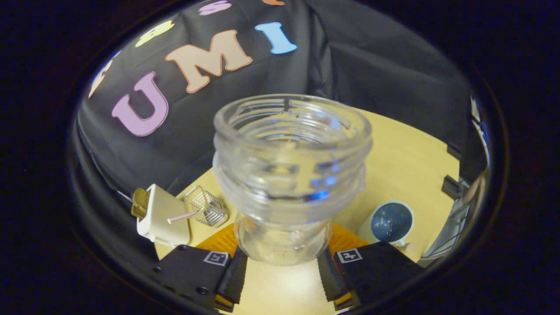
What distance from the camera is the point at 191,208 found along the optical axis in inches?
15.21

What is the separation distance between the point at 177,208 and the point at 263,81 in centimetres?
70.7

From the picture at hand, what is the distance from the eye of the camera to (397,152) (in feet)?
1.056

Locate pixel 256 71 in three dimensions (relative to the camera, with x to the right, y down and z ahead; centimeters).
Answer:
(-13.3, -50.2, 54.4)

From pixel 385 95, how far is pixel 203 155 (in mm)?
1136

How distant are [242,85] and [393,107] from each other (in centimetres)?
91.8

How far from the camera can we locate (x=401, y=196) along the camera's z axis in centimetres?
24.3

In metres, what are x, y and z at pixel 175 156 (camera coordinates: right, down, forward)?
(-0.506, -0.036, 0.528)

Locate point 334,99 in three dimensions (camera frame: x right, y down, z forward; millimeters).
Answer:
(350, -499, 857)

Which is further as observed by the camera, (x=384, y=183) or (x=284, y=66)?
(x=284, y=66)

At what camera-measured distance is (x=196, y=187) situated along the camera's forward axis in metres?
0.319

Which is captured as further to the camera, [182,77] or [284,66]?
[284,66]

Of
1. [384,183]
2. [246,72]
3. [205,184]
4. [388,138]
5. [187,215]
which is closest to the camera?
[187,215]

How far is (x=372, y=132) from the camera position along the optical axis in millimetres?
405

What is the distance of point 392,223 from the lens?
0.625 feet

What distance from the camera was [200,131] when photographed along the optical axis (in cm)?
55.5

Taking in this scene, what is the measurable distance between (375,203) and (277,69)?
0.765 m

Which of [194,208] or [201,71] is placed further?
[201,71]

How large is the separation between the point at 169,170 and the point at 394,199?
2.802 feet

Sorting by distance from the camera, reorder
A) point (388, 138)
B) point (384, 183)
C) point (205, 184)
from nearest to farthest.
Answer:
point (384, 183) < point (388, 138) < point (205, 184)

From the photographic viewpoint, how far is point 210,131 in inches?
22.87

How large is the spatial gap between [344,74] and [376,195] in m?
0.950

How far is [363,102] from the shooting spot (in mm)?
828
